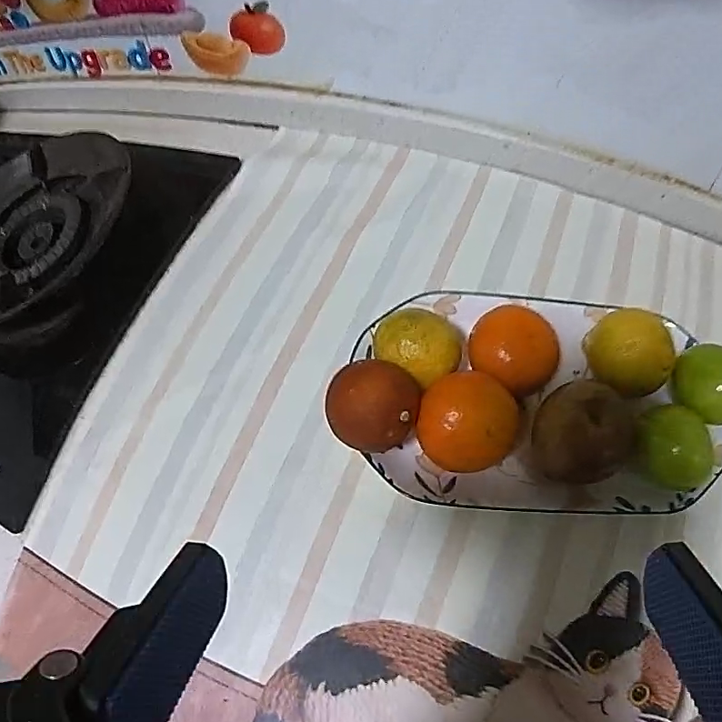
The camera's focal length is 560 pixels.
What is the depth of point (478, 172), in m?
0.496
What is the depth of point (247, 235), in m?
0.458
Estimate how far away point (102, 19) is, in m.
0.436
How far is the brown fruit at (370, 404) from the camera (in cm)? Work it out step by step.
Actual size ~ 5.3 cm
Endpoints: (357, 449), (384, 361)
Apparent size = sqrt((384 - 357)**2 + (449 - 361)**2) = 92 px
Depth = focal length * actual size / apparent size = 560 * 5.3 / 92 = 32.3 cm
